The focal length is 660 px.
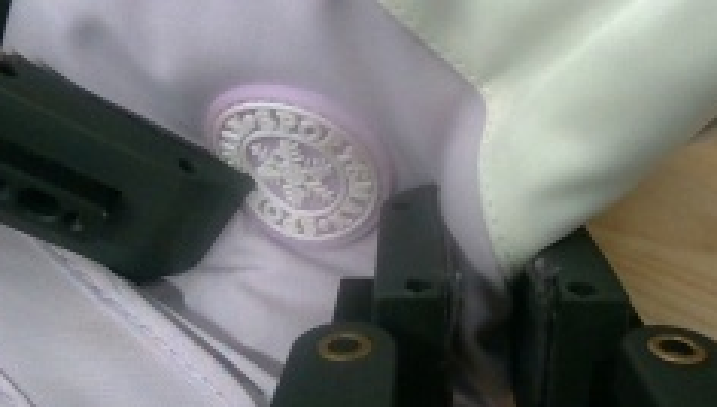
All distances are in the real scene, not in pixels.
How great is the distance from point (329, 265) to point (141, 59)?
1.51 inches

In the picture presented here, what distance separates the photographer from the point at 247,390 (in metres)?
0.089

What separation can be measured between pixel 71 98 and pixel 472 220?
0.177 ft

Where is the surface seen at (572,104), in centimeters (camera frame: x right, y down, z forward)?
(2.4, -1.1, 7.3)

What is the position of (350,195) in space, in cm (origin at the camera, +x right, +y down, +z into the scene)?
(-0.1, -0.1, 9.3)

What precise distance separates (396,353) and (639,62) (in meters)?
0.040

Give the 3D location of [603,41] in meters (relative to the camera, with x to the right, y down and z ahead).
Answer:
(0.026, -0.018, 0.070)

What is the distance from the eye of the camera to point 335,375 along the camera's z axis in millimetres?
63

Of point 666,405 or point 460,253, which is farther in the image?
point 460,253

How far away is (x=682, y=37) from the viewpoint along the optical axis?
0.067 metres

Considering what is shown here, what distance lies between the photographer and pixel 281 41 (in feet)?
0.267

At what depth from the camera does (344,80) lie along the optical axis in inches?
3.28

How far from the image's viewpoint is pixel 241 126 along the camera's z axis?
8.9 cm

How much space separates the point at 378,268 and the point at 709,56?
0.043m

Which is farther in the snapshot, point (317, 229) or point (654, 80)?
point (317, 229)

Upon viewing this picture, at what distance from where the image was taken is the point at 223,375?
90 mm

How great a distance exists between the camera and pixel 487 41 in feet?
0.247

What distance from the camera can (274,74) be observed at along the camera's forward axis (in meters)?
0.085

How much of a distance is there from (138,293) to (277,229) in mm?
21

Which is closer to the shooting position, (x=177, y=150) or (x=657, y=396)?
(x=657, y=396)
